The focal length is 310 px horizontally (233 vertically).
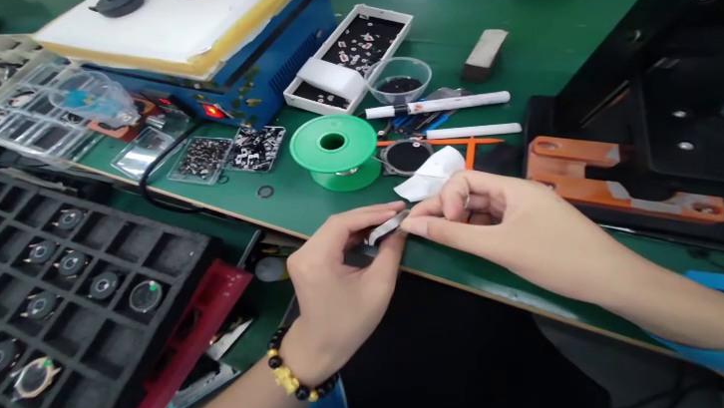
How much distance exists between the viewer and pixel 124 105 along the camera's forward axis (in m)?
0.323

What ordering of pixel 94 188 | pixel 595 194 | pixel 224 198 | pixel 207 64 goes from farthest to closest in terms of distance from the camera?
pixel 94 188 → pixel 224 198 → pixel 595 194 → pixel 207 64

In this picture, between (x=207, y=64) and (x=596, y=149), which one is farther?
(x=596, y=149)

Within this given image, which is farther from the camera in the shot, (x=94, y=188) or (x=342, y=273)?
(x=94, y=188)

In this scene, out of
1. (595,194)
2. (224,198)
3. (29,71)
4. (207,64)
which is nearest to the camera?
(207,64)

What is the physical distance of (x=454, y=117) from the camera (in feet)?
1.031

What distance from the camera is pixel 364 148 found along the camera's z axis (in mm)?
245

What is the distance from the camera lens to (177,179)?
1.091 ft

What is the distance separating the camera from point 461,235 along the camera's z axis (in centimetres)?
20.5

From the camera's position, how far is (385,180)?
30.7 centimetres

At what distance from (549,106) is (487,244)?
205 mm

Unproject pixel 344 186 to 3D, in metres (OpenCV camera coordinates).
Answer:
(-0.017, -0.023, 0.308)

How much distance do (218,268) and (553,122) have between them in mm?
525

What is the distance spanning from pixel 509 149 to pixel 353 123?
147mm

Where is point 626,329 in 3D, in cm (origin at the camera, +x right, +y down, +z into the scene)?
(17.2, 10.5, 24.9)

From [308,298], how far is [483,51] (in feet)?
1.121

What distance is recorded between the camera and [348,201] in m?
0.308

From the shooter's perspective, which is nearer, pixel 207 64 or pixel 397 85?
pixel 207 64

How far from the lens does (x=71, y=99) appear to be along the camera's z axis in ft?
1.029

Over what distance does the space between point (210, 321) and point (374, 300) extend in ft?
1.230

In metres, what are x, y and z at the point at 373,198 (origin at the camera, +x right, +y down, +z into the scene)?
(0.010, -0.008, 0.306)

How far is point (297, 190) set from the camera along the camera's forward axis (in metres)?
0.313

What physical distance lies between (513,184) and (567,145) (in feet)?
0.350
